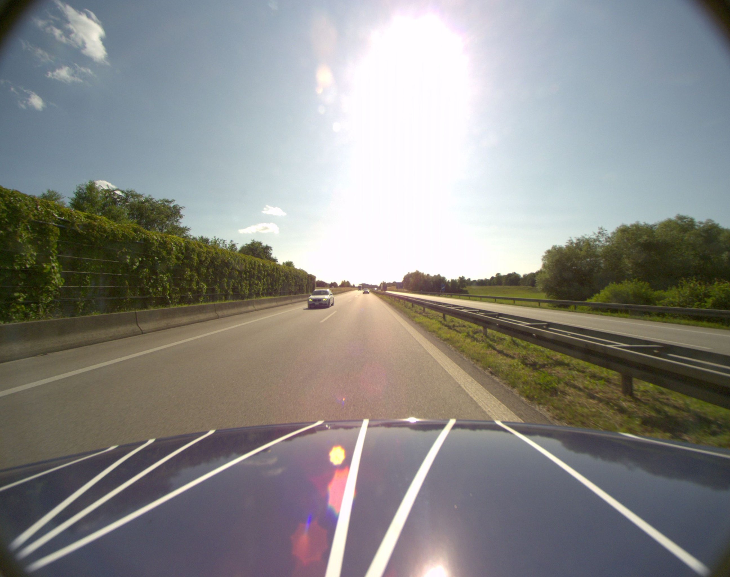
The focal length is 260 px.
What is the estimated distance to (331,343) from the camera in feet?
25.9

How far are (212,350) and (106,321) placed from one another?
4508 millimetres

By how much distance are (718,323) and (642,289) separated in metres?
5.01

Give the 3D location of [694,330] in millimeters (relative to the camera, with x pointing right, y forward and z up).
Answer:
(14104, 11037, -1674)

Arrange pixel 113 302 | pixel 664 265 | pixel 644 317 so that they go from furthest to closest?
pixel 664 265
pixel 644 317
pixel 113 302

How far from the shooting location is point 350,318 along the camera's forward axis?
1411cm

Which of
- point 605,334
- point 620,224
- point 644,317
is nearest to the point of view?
point 605,334

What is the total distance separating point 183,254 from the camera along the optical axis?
560 inches

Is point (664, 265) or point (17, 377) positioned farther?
point (664, 265)

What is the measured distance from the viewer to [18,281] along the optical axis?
7674 mm

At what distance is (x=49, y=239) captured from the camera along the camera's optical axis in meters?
8.29

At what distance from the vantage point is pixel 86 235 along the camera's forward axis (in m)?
9.35

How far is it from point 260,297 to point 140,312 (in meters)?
13.1

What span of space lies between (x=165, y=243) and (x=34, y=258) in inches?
203

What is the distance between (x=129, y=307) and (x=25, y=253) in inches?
162

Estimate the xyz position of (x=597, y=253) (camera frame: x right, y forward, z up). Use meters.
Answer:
(32.55, 36.08, 5.37)

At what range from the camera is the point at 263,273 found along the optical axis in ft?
81.7

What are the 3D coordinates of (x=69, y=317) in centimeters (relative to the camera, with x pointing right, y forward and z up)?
(-1062, 917, -93)

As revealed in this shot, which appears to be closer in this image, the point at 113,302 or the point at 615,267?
the point at 113,302

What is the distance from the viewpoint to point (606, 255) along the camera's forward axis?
3672cm

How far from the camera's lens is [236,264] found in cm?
1985

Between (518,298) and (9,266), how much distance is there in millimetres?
32095

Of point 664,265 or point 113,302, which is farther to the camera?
point 664,265
